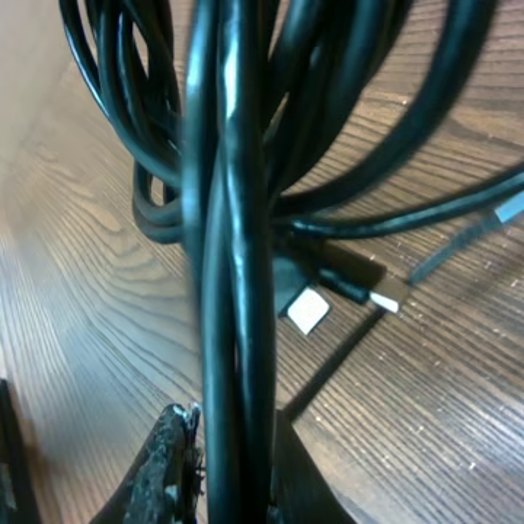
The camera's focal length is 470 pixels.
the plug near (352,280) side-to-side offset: Right 5.5 cm
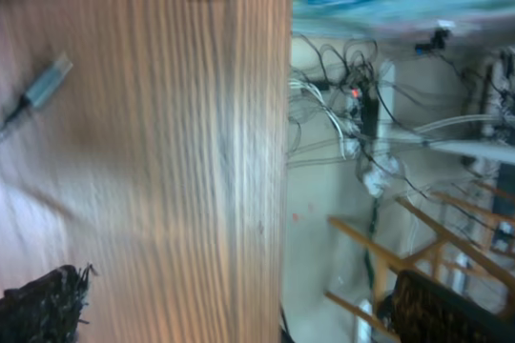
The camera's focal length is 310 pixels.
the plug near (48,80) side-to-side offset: Left 9.9 cm
